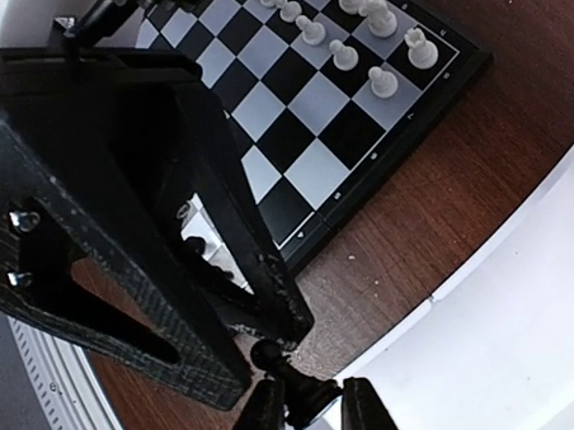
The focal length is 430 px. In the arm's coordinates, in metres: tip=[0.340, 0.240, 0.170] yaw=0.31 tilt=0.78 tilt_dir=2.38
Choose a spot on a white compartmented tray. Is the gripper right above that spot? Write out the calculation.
White compartmented tray: pixel (553, 360)
Where the gripper would land: (314, 398)
Offset right in the image ~ 0.070 m
Offset up in the image ~ -0.025 m, after correcting for the viewing angle (in raw pixels, the point is above the landing spot)
Image right, in the arm's axes = (cos(yaw), sin(yaw)) = (cos(0.31), sin(0.31)) = (0.952, 0.305)
Image up, in the arm's axes = (-sin(yaw), cos(yaw)) = (-0.305, 0.952)
Move = offset right * image right + offset up * image up = 0.070 * (0.952, 0.305) + (-0.025) * (-0.305, 0.952) = (0.074, -0.002) m
Target = tip + move = (0.340, 0.240) + (0.074, -0.002) = (0.414, 0.238) m
Length of the move = sqrt(0.074**2 + (-0.002)**2) = 0.074 m
Lined up (within 0.02 m)? 0.074 >= 0.02, so no
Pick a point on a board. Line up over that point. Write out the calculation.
Board: pixel (319, 142)
Where the gripper would land: (314, 398)
Offset right in the image ~ -0.060 m
Offset up in the image ~ 0.112 m
Image right, in the arm's axes = (cos(yaw), sin(yaw)) = (cos(0.31), sin(0.31)) = (0.952, 0.305)
Image up, in the arm's axes = (-sin(yaw), cos(yaw)) = (-0.305, 0.952)
Move = offset right * image right + offset up * image up = -0.060 * (0.952, 0.305) + 0.112 * (-0.305, 0.952) = (-0.091, 0.088) m
Target = tip + move = (0.340, 0.240) + (-0.091, 0.088) = (0.249, 0.328) m
Length of the move = sqrt((-0.091)**2 + 0.088**2) = 0.127 m
Lined up already (within 0.02 m)? 0.127 >= 0.02, so no
